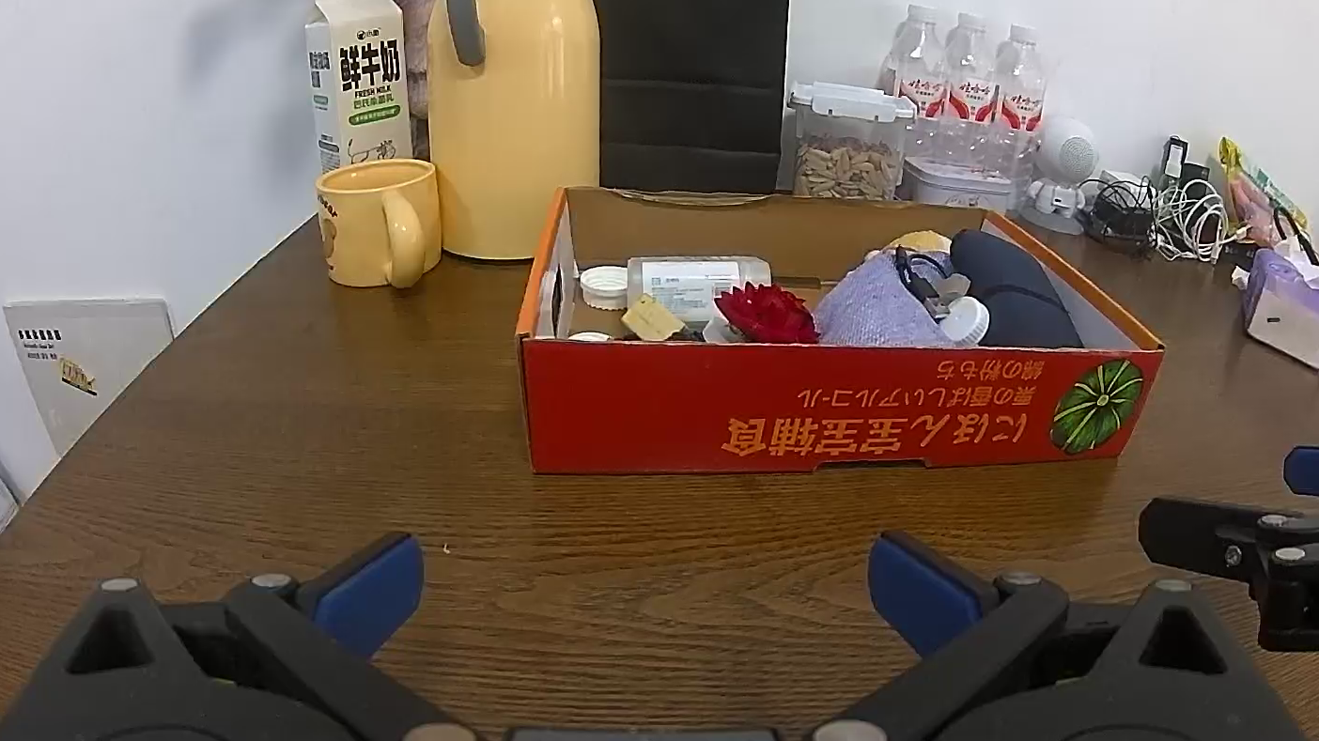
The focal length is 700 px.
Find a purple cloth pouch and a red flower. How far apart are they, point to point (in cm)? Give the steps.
Purple cloth pouch: at (868, 311), depth ≈ 34.2 cm
Red flower: at (764, 311), depth ≈ 34.0 cm
Offset across the image ≈ 5.4 cm
Depth offset = 34.2 - 34.0 = 0.2 cm
Straight-line distance = √(offset across the image² + depth offset²) = √(5.4² + 0.2²) = 5.4 cm
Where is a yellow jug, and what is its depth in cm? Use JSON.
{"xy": [513, 31], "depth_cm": 45.6}
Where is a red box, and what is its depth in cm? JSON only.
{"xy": [607, 409], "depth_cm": 29.6}
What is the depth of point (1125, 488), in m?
0.31
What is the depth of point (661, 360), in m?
0.28
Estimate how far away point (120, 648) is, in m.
0.07
